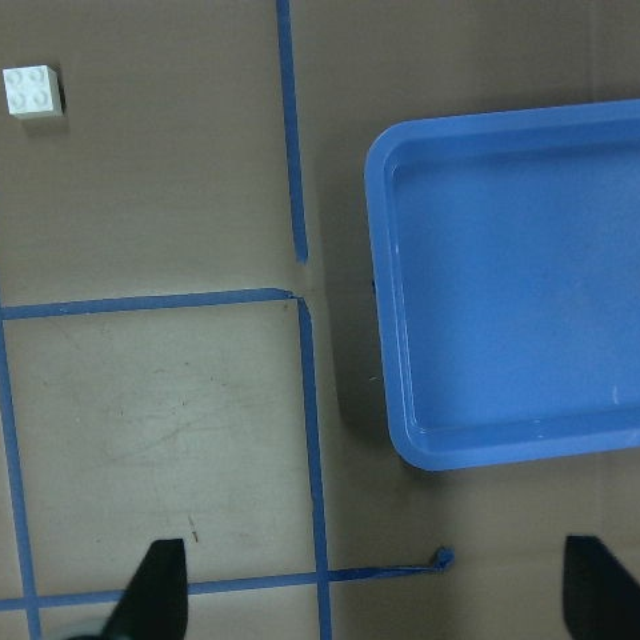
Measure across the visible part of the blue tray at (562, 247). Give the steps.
Physical span ≈ 26.4 cm
Edges: (556, 108), (588, 451)
Apparent span = sqrt((588 - 556)^2 + (451 - 108)^2) = 344 px
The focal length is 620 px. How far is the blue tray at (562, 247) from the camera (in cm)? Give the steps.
Depth = focal length * physical span / apparent span = 620 * 26.4 / 344 = 47.6 cm
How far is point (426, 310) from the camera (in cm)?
49.9
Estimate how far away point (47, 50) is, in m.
0.468
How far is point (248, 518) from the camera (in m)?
0.512
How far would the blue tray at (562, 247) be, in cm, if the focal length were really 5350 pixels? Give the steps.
Depth = focal length * physical span / apparent span = 5350 * 26.4 / 344 = 410.6 cm
